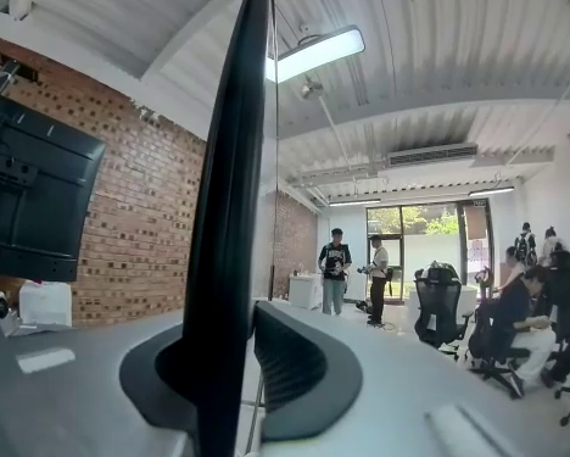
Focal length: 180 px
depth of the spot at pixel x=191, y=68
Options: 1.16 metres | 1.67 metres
1.16 metres
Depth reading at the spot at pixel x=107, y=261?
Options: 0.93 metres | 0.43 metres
0.93 metres
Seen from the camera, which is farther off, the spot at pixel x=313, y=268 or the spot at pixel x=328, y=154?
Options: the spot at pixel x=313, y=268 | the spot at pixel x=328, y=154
the spot at pixel x=313, y=268
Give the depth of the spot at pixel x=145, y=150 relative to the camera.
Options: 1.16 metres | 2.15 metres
1.16 metres
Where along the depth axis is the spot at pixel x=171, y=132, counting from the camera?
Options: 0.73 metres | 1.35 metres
1.35 metres
